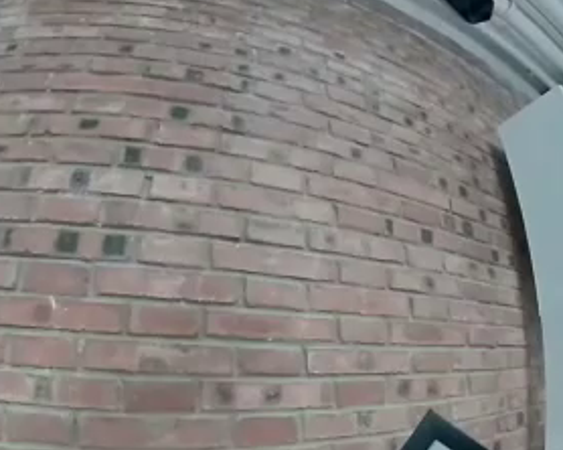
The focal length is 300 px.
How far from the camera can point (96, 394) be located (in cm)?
38.1

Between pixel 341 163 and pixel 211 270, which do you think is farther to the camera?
pixel 341 163

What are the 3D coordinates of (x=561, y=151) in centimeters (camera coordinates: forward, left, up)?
(75.8, -82.7, 28.2)

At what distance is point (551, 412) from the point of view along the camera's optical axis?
0.565 meters

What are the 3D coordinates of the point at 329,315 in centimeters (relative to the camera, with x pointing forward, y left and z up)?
(55.8, -9.1, -16.8)

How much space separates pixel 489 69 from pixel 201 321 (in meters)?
1.814

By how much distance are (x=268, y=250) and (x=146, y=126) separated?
348mm

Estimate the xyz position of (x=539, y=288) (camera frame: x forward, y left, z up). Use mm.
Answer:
(733, -765, -141)

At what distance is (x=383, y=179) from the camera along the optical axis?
2.488ft

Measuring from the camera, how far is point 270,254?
0.572 metres

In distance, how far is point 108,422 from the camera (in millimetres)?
367

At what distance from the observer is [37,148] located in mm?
522

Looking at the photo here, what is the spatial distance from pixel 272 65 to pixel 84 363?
2.576ft

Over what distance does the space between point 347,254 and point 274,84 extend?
1.503ft

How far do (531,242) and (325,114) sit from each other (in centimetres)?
71.8

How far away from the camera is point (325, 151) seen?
72.8cm

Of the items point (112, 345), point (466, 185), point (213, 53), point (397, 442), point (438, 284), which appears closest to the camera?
point (112, 345)

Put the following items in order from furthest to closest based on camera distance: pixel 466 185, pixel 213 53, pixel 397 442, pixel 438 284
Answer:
pixel 466 185 > pixel 213 53 > pixel 438 284 > pixel 397 442

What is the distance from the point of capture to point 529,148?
2.859 ft

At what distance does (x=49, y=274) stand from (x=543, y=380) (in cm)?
133.1

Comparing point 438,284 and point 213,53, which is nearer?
point 438,284

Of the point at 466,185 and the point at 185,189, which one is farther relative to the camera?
the point at 466,185

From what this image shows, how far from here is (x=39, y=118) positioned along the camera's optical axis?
1.800 feet
